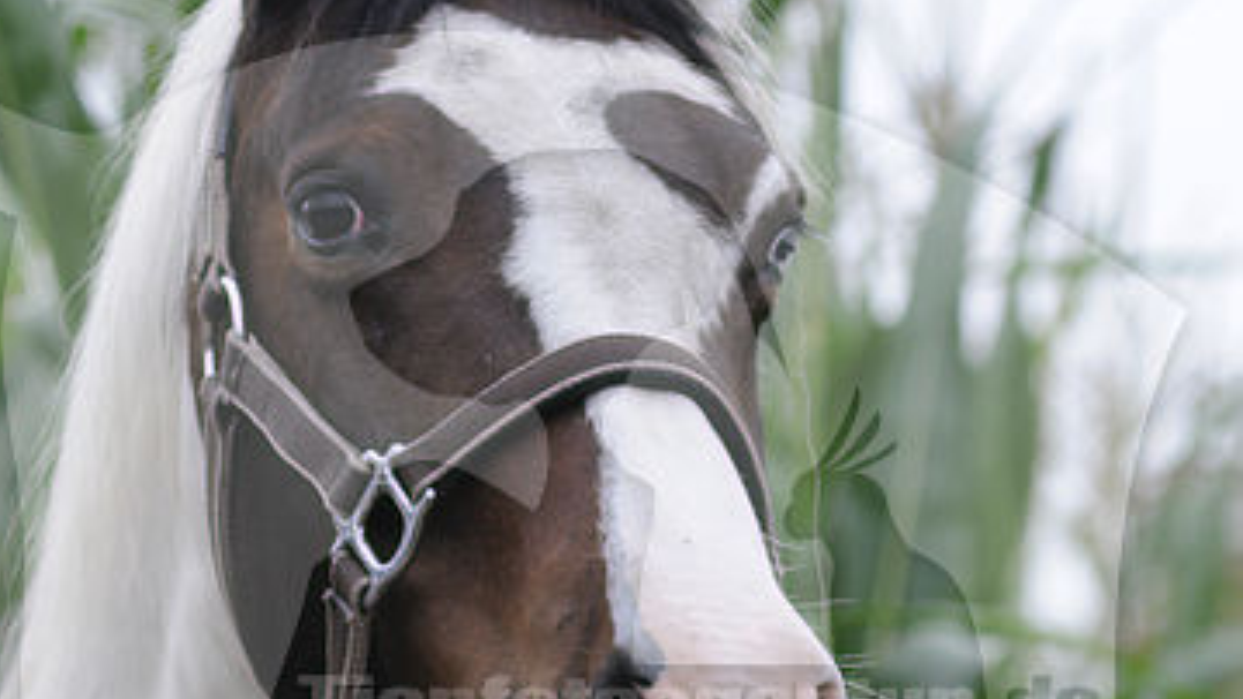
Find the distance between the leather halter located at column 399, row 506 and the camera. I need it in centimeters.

Depth: 133.2cm.

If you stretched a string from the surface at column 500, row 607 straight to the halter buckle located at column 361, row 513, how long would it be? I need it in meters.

approx 0.079m

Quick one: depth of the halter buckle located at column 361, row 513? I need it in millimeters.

Maybe 1341mm.

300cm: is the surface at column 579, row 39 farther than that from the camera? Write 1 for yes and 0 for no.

0

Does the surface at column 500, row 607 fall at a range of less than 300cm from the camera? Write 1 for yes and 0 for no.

1

